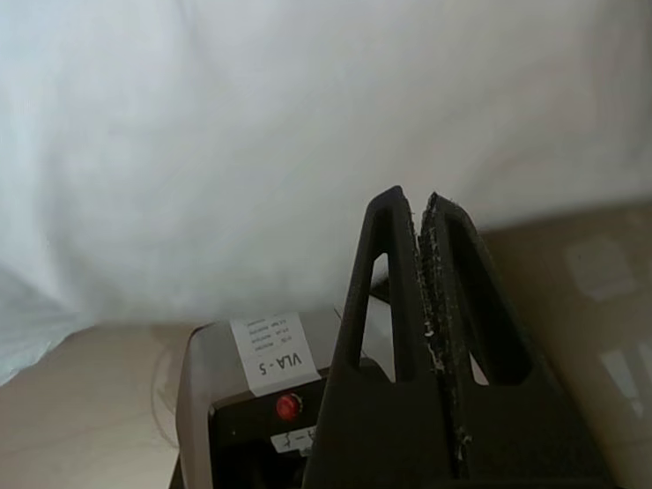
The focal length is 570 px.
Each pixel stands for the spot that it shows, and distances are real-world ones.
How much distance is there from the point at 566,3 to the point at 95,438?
129.0cm

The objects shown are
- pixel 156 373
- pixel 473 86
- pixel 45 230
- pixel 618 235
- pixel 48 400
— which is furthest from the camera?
pixel 48 400

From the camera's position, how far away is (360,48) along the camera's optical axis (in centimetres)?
20.7

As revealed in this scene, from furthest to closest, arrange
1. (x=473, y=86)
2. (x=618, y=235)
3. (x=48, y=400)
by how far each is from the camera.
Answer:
(x=48, y=400), (x=618, y=235), (x=473, y=86)

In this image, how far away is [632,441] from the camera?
68.9 centimetres

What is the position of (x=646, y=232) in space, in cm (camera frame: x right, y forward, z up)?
(38.1, 64.8, 1.5)

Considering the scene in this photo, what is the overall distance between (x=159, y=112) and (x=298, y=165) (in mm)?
60

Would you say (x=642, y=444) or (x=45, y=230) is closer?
(x=45, y=230)

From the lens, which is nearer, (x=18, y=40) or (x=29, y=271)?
(x=18, y=40)

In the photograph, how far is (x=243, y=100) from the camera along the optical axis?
0.746ft

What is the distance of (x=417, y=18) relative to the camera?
199mm

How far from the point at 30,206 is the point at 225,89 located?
0.138 meters

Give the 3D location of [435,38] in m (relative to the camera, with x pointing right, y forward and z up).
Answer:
(0.040, 0.204, 0.075)

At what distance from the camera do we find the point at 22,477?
4.709 ft

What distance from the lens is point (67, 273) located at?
348 millimetres

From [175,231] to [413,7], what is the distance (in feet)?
0.539

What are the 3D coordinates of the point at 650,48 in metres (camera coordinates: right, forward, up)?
(0.147, 0.246, 0.089)

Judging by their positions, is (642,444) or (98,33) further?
(642,444)

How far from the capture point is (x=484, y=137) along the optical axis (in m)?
0.233

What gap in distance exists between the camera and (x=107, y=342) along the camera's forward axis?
117.9 cm

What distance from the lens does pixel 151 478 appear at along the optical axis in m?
1.176

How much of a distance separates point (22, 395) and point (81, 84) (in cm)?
134.5

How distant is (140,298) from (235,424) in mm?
359
